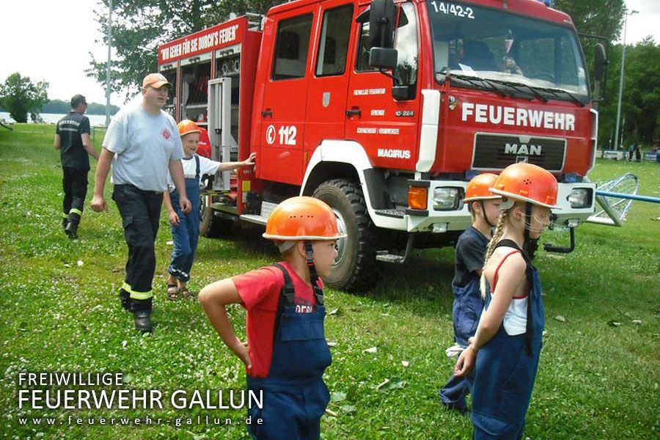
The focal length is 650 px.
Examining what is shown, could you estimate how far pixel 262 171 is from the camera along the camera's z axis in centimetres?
840

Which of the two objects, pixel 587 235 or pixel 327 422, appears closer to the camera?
pixel 327 422

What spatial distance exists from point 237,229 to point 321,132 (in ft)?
15.0

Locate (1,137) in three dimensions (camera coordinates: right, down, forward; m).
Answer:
(-20.74, -5.21, 41.03)

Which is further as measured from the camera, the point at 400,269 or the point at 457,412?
the point at 400,269

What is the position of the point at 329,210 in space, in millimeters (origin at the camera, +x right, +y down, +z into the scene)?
(-1, -37, 2635)

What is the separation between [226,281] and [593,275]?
733 centimetres

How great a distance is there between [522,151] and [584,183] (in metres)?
1.01

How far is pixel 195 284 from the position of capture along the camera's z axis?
6988 millimetres

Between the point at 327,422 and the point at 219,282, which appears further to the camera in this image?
the point at 327,422

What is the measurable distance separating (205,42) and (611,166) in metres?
34.8

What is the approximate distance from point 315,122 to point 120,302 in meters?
2.90

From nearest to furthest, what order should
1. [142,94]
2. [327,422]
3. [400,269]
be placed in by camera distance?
[327,422], [142,94], [400,269]

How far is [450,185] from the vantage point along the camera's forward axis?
602cm

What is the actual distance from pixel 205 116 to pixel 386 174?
4512 millimetres

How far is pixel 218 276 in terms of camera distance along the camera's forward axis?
24.9 feet

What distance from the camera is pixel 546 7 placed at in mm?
7227

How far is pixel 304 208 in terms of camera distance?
8.48 feet

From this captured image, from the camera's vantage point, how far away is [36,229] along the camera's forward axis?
32.2 ft

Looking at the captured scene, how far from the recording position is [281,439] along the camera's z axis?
2525mm

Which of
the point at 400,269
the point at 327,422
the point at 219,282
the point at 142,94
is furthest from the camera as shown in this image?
the point at 400,269

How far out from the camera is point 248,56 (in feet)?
28.4

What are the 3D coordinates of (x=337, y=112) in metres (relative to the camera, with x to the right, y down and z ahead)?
(0.08, -1.17, 7.05)
